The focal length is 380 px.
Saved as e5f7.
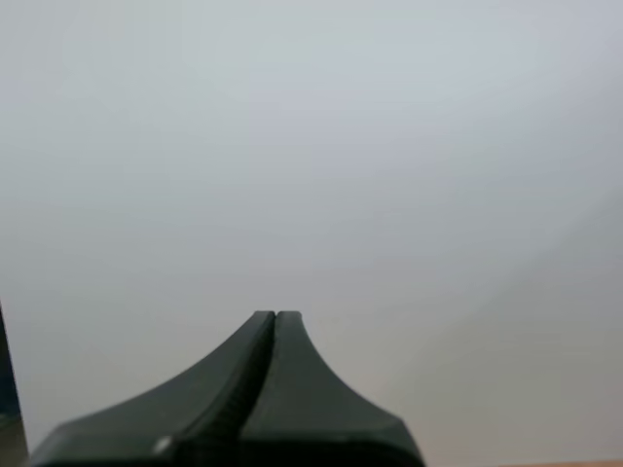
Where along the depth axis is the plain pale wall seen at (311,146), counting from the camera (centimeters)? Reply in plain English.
It's about 50.3 cm away.
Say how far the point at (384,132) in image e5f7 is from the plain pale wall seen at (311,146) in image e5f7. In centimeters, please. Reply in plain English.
~9.7 cm
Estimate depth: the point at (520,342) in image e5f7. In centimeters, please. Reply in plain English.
Close to 52.3 cm.
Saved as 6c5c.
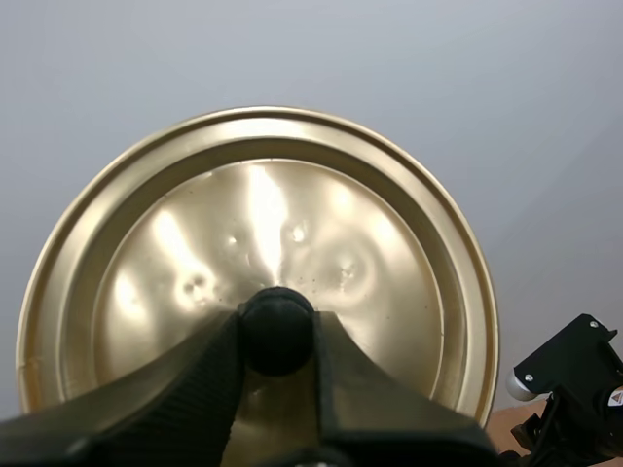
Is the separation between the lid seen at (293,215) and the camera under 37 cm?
yes
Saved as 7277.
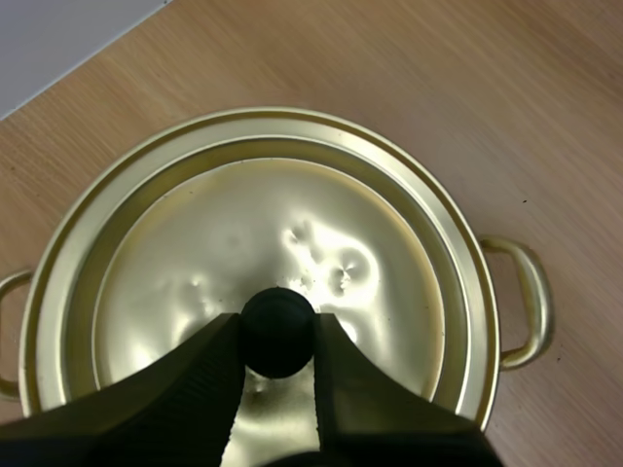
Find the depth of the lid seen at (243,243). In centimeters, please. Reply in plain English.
Close to 15.3 cm.
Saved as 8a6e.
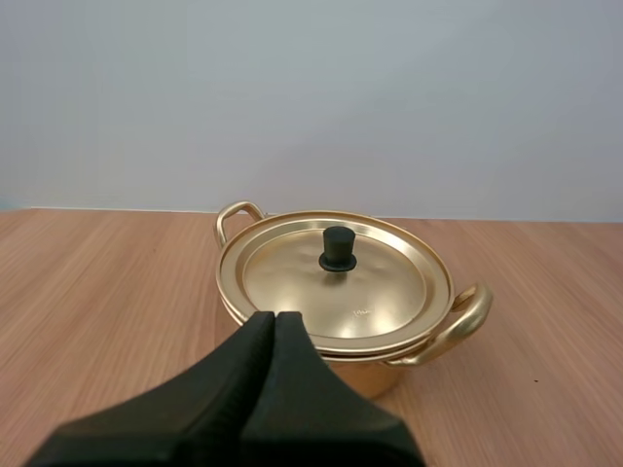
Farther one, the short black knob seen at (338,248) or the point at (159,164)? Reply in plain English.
The point at (159,164) is the farther one.
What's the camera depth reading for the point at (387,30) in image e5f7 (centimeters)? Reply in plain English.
The point at (387,30) in image e5f7 sits about 48.4 cm away.
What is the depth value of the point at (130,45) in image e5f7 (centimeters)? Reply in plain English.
About 49.0 cm from the camera.
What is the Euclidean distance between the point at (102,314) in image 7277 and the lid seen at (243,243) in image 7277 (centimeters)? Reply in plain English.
Approximately 6.0 cm.
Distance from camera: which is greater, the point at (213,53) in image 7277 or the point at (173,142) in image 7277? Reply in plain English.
The point at (213,53) in image 7277 sits farther back.
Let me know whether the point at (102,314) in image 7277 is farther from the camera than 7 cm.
yes
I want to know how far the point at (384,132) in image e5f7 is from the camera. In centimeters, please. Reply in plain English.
It's 50.0 cm away.
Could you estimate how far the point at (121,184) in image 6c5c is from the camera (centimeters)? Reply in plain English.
14.1 cm from the camera.
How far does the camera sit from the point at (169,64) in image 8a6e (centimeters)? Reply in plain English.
Roughly 40.7 cm.
